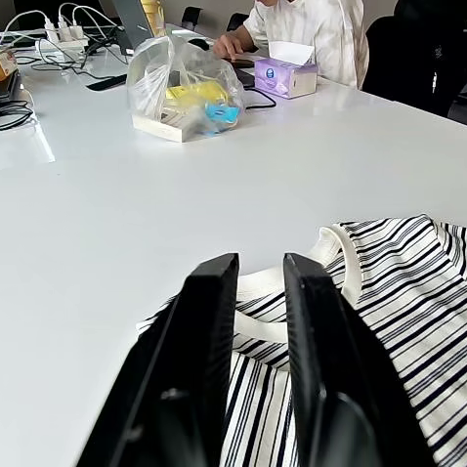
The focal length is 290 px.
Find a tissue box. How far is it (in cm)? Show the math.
Location: (285, 80)
Edges: (255, 75), (315, 83)
Apparent size = sqrt((315 - 255)**2 + (83 - 75)**2) = 61 px
Actual size ~ 14.6 cm
Distance from the camera = focal length * actual size / apparent size = 290 * 14.6 / 61 = 69.4 cm
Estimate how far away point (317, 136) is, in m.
0.53
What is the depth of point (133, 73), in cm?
43.4
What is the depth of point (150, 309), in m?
0.24
